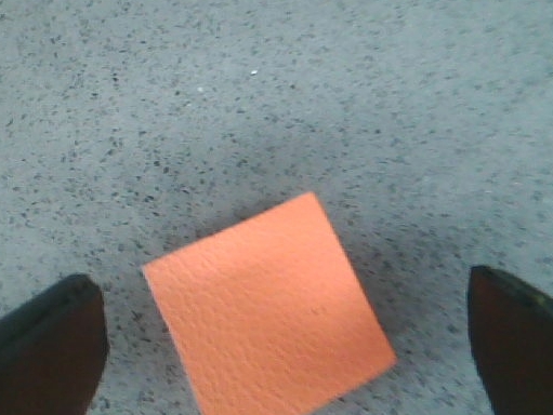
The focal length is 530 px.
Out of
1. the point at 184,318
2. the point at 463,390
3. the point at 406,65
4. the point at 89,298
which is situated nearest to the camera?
the point at 89,298

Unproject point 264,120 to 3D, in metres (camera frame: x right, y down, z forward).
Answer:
(-0.006, -0.041, 0.246)

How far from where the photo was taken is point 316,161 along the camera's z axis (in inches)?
9.52

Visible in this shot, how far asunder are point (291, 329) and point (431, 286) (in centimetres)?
9.3

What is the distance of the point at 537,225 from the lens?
0.241 m

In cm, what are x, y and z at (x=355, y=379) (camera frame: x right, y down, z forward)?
(2.3, 5.0, 15.7)

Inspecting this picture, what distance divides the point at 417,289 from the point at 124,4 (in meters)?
0.192

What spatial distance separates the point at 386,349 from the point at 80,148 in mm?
157

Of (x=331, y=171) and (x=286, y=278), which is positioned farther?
(x=331, y=171)

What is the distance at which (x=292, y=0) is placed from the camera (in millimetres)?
266

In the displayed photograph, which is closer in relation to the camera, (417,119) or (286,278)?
(286,278)

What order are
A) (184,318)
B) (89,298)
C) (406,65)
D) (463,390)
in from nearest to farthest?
1. (89,298)
2. (184,318)
3. (463,390)
4. (406,65)

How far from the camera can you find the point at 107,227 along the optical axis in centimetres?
22.7

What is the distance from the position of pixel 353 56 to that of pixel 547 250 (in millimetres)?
127

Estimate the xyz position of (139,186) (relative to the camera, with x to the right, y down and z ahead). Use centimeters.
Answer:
(-6.0, -0.9, 23.3)

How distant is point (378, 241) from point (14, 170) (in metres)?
0.160

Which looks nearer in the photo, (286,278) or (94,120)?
(286,278)

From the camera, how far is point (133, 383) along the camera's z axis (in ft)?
0.692

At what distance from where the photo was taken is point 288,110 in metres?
0.248

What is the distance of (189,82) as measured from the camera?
0.248m

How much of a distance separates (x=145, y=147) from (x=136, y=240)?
0.139ft

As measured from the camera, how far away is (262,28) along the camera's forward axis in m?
0.260

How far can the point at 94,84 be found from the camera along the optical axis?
0.244 meters
